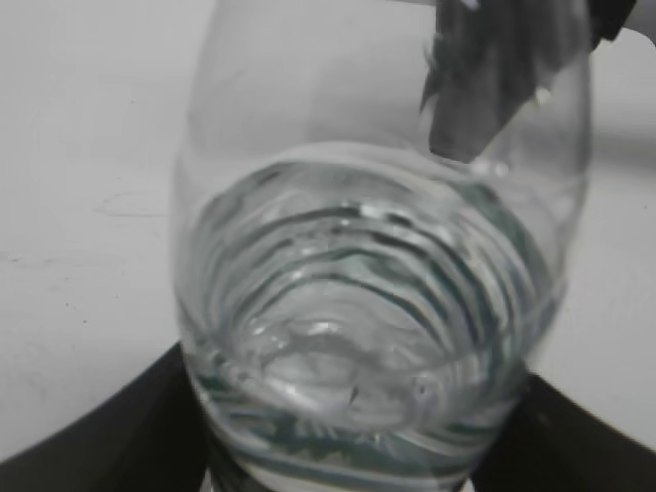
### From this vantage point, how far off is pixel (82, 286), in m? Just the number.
0.211

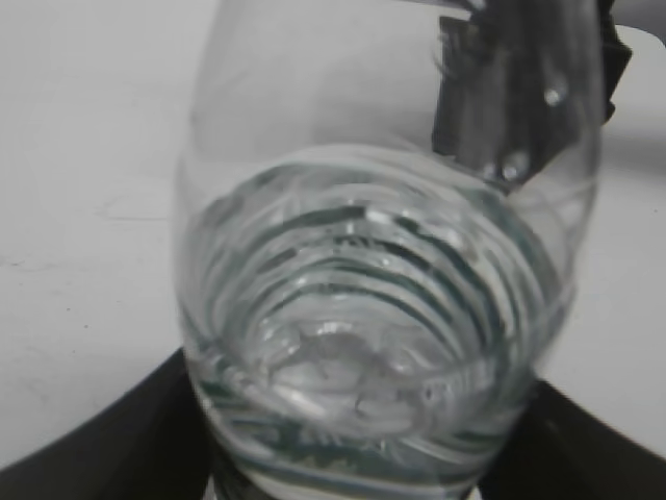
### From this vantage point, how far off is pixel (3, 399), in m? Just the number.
0.172

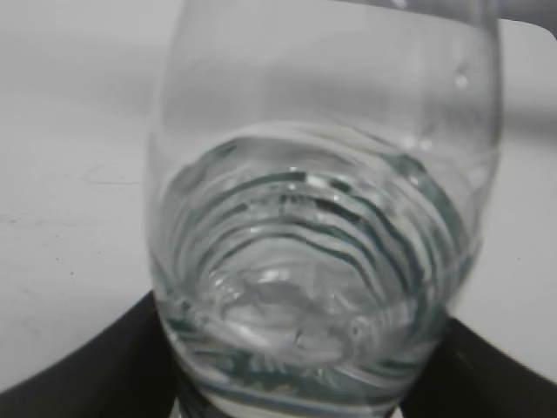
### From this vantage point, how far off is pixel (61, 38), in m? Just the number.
0.396

